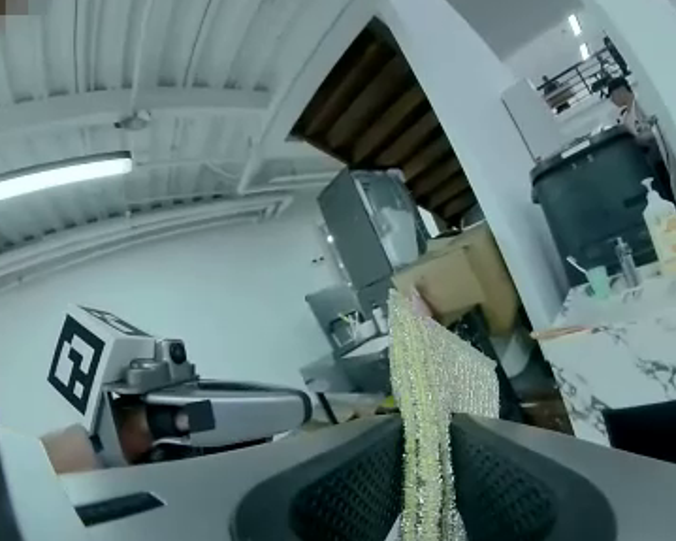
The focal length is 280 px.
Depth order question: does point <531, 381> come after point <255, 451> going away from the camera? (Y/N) Y
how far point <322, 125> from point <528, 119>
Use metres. 1.82 meters
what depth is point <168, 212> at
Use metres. 3.03 meters
